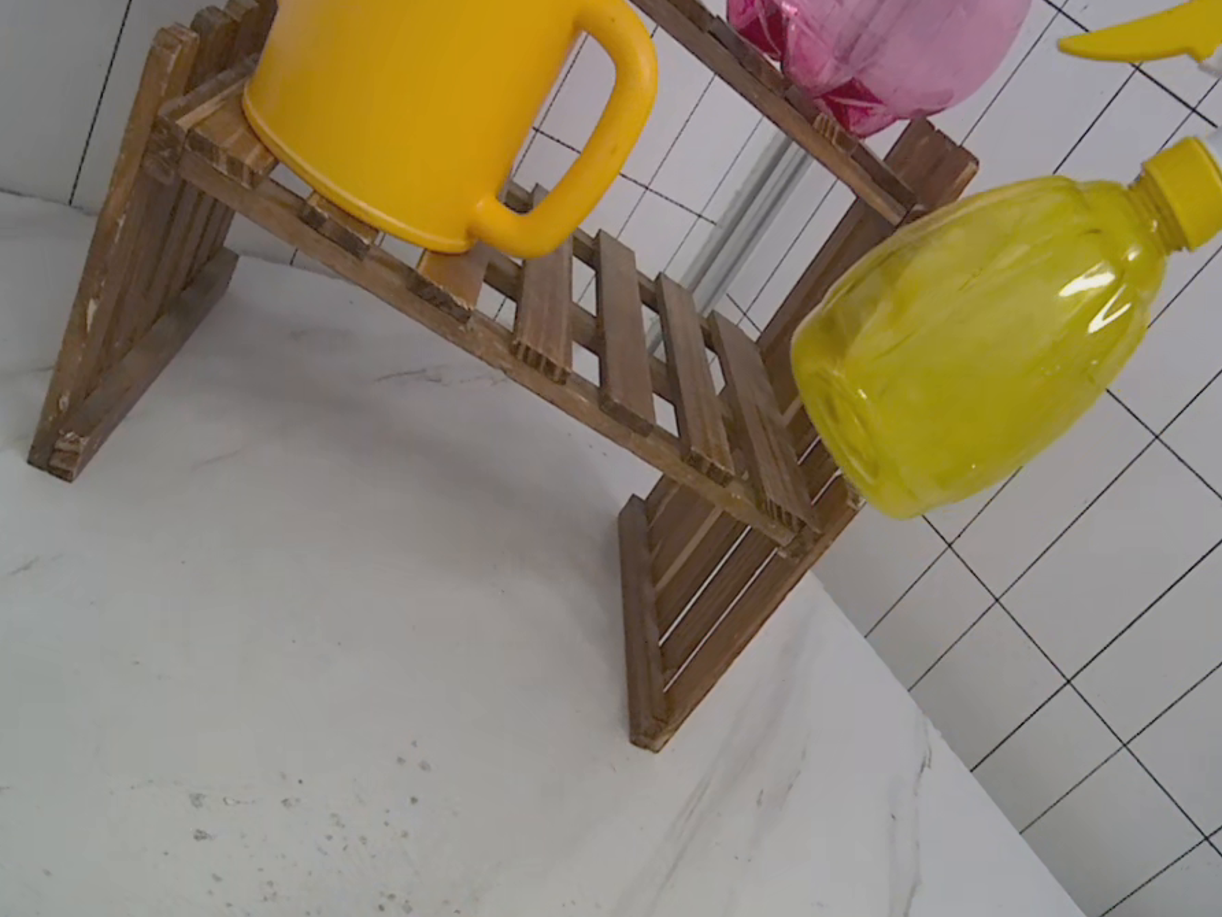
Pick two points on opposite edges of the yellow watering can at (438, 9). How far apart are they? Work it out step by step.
Real size ≈ 11.8 cm
Opposite edges: (278, 11), (634, 8)
Apparent size = √((634 − 278)² + (11 − 8)²) = 356 px
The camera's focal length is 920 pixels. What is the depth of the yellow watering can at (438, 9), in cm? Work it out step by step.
Distance = focal length × real size / apparent size = 920 × 11.8 / 356 = 30.5 cm
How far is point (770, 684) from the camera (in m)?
0.61
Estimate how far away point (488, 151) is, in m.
0.33
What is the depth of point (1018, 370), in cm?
29.0
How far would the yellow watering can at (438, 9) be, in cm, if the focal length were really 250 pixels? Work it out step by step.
Distance = focal length × real size / apparent size = 250 × 11.8 / 356 = 8.3 cm
